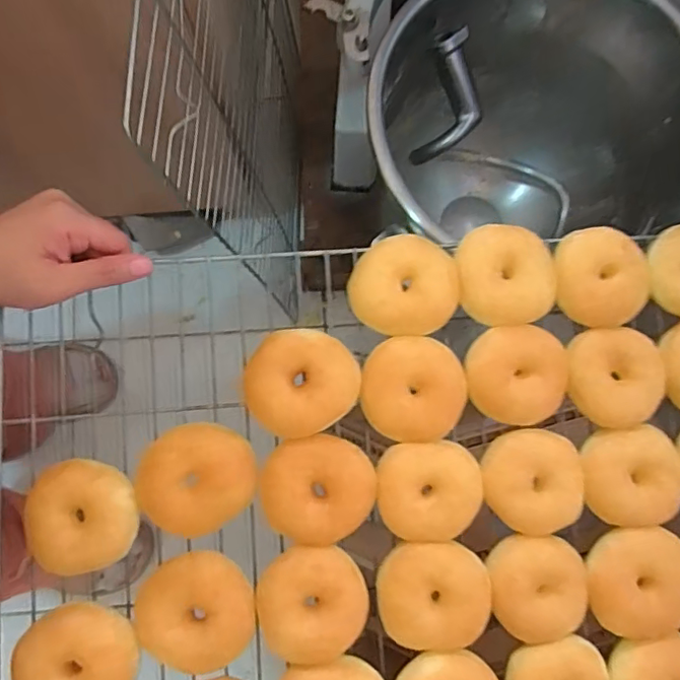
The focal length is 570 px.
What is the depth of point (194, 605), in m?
0.338
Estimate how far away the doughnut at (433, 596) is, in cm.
36.4
